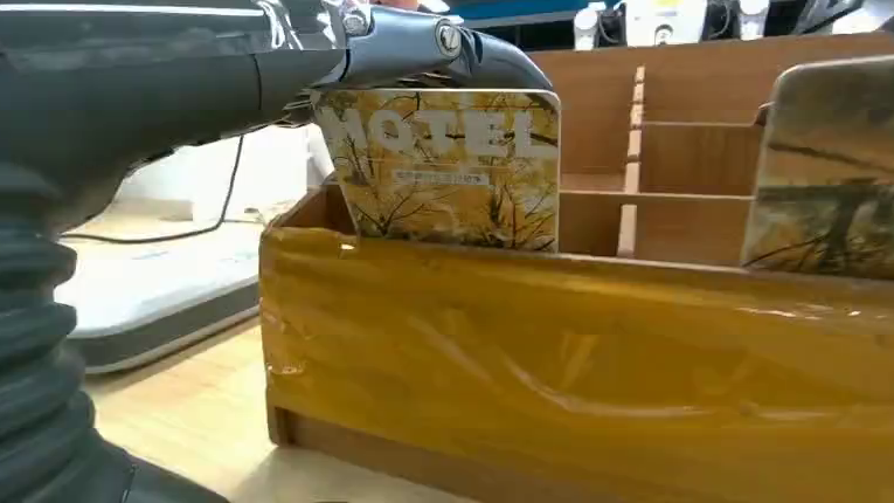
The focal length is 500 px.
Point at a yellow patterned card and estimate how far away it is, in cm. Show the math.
Location: (444, 154)
Opposite edges: (336, 167), (558, 171)
Span in pixels = sqrt((558 - 336)^2 + (171 - 167)^2) = 222 px
Real span: about 5.4 cm
Depth = focal length * real span / span in pixels = 500 * 5.4 / 222 = 12.2 cm
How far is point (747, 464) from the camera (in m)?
0.105
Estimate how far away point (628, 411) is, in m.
0.113
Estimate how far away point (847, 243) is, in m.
0.090
